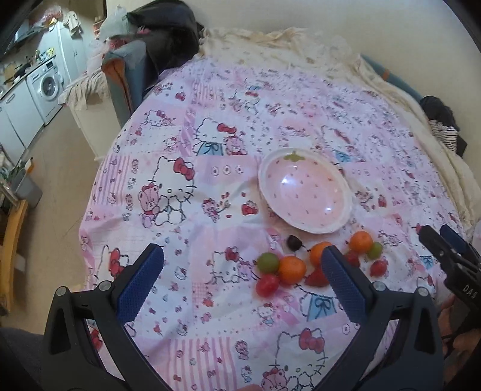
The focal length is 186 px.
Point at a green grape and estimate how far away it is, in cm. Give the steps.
Pixel: (268, 262)
Edge pixels: (256, 263), (279, 263)
Size in the image = 279 - 256 = 23 px
Physical size ≈ 3.2 cm
Depth = focal length * physical size / size in the image = 186 * 3.2 / 23 = 25.9 cm
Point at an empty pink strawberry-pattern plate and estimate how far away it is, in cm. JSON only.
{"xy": [305, 193], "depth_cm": 35.2}
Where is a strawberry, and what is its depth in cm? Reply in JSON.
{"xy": [316, 278], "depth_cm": 23.2}
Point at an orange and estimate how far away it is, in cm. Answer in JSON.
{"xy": [292, 269], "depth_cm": 23.4}
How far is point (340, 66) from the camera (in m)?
0.936
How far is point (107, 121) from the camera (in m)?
0.608
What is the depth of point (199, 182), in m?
0.314
